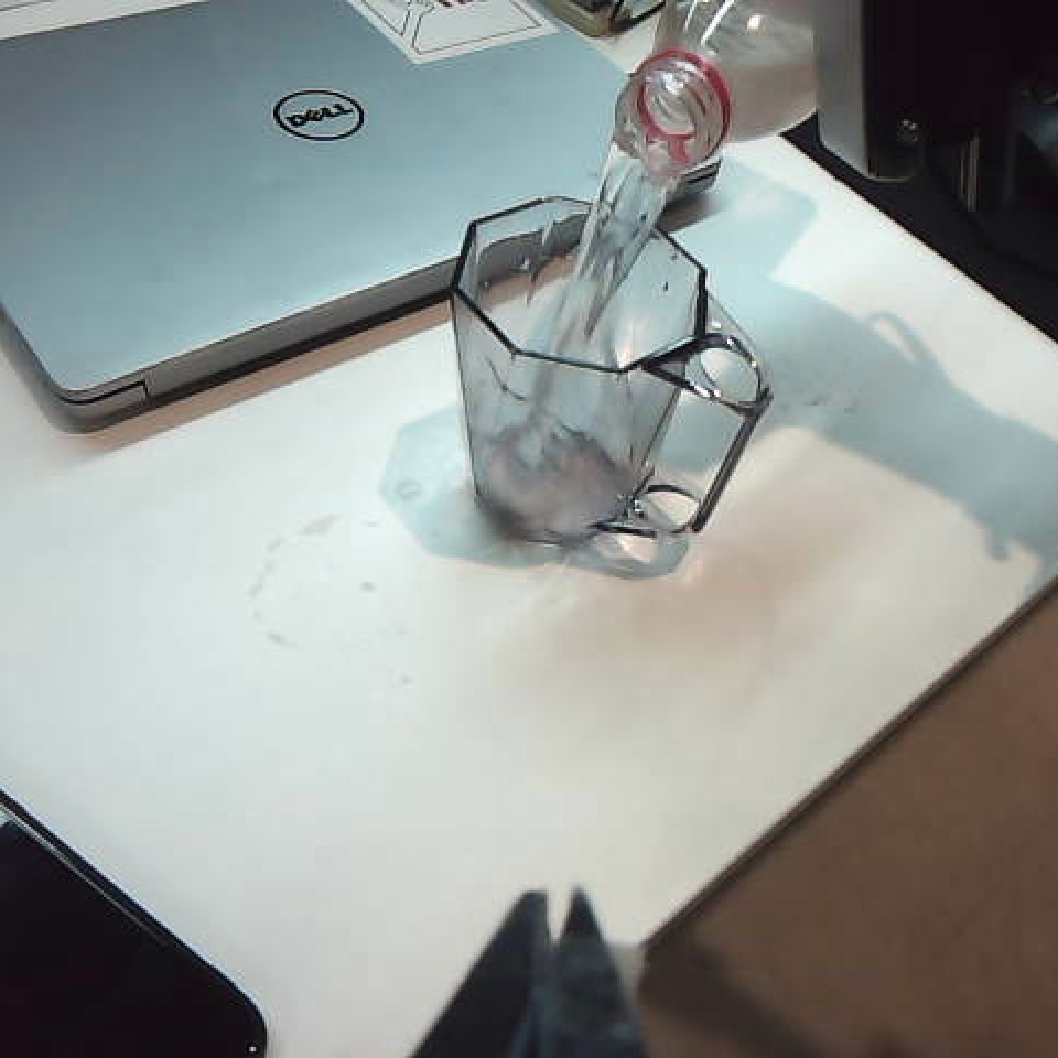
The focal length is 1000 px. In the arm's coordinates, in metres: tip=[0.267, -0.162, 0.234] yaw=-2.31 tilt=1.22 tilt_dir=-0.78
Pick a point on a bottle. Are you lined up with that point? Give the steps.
Bottle: pixel (728, 71)
Where the gripper would land, going straight down: below the image
Error right in the image ≈ 0.033 m
Error up in the image ≈ 0.267 m
Image right, in the arm's axes = (cos(yaw), sin(yaw)) = (cos(-2.31), sin(-2.31)) = (-0.674, -0.739)
Image up, in the arm's axes = (-sin(yaw), cos(yaw)) = (0.739, -0.674)
Move = error right * image right + error up * image up = 0.033 * (-0.674, -0.739) + 0.267 * (0.739, -0.674) = (0.175, -0.204) m
Target = tip + move = (0.267, -0.162) + (0.175, -0.204) = (0.442, -0.366) m
Length of the move = sqrt(0.175^2 + (-0.204)^2) = 0.269 m
Lined up (within 0.02 m)? 0.269 >= 0.02, so no
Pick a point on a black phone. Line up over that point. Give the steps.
Black phone: pixel (47, 964)
Where the gripper would land, going straight down: below the image
Error right in the image ≈ -0.124 m
Error up in the image ≈ 0.048 m
Image right, in the arm's axes = (cos(yaw), sin(yaw)) = (cos(-2.31), sin(-2.31)) = (-0.674, -0.739)
Image up, in the arm's axes = (-sin(yaw), cos(yaw)) = (0.739, -0.674)
Move = error right * image right + error up * image up = -0.124 * (-0.674, -0.739) + 0.048 * (0.739, -0.674) = (0.119, 0.059) m
Target = tip + move = (0.267, -0.162) + (0.119, 0.059) = (0.386, -0.103) m
Length of the move = sqrt(0.119^2 + 0.059^2) = 0.133 m
Lined up before moving (within 0.02 m)? 0.133 >= 0.02, so no
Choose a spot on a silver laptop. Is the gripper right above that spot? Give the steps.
Silver laptop: pixel (184, 192)
Where the gripper would land, going straight down: below the image
Error right in the image ≈ -0.174 m
Error up in the image ≈ 0.345 m
Image right, in the arm's axes = (cos(yaw), sin(yaw)) = (cos(-2.31), sin(-2.31)) = (-0.674, -0.739)
Image up, in the arm's axes = (-sin(yaw), cos(yaw)) = (0.739, -0.674)
Move = error right * image right + error up * image up = -0.174 * (-0.674, -0.739) + 0.345 * (0.739, -0.674) = (0.372, -0.104) m
Target = tip + move = (0.267, -0.162) + (0.372, -0.104) = (0.639, -0.266) m
Length of the move = sqrt(0.372^2 + (-0.104)^2) = 0.386 m
Lined up (within 0.02 m)? 0.386 >= 0.02, so no
